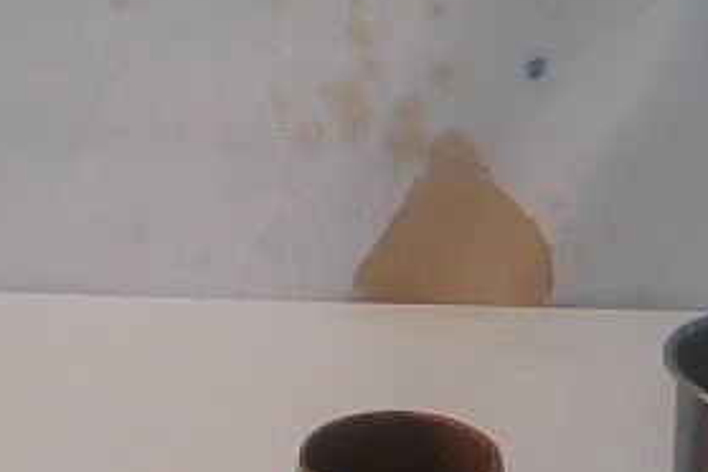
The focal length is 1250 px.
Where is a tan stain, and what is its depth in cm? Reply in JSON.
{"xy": [460, 239], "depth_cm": 68.3}
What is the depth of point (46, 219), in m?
0.713
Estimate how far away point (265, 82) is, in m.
0.657
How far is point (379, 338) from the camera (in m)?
0.679
